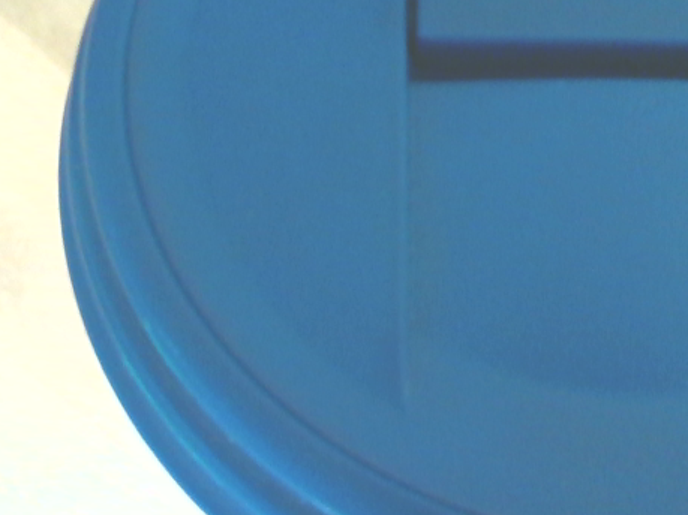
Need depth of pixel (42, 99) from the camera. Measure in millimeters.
362
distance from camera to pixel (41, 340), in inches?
16.0
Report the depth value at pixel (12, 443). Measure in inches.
16.7
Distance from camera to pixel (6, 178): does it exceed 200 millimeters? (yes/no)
Yes.
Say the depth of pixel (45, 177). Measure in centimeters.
37.5
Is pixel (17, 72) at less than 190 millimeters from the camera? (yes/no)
No.
